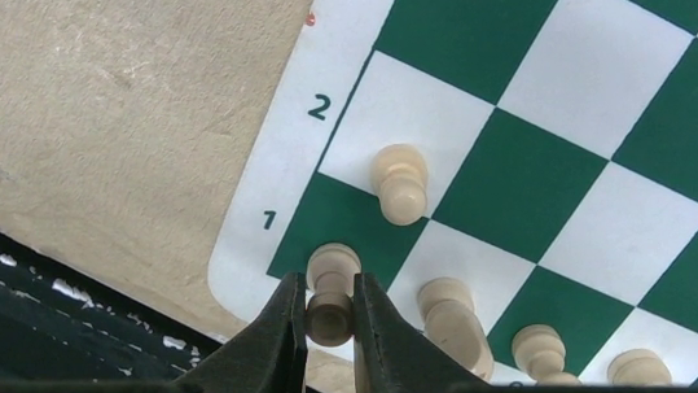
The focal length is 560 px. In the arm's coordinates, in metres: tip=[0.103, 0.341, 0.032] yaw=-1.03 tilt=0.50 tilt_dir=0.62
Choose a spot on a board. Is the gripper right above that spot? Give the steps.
Board: at (614, 56)
Spot straight below the gripper: (330, 284)
Gap right in the picture ≈ 0.073 m
Gap up in the picture ≈ 0.056 m
Picture right, in the arm's axes = (cos(yaw), sin(yaw)) = (cos(-1.03), sin(-1.03)) = (0.515, -0.857)
Picture up, in the arm's axes = (-sin(yaw), cos(yaw)) = (0.857, 0.515)
Move = gap right · picture right + gap up · picture up = 0.073 · (0.515, -0.857) + 0.056 · (0.857, 0.515) = (0.086, -0.034) m
Target = tip + move = (0.103, 0.341) + (0.086, -0.034) = (0.189, 0.307) m
Length of the move = √(0.086² + (-0.034)²) = 0.092 m
Lined up (within 0.02 m)? 0.092 ≥ 0.02, so no
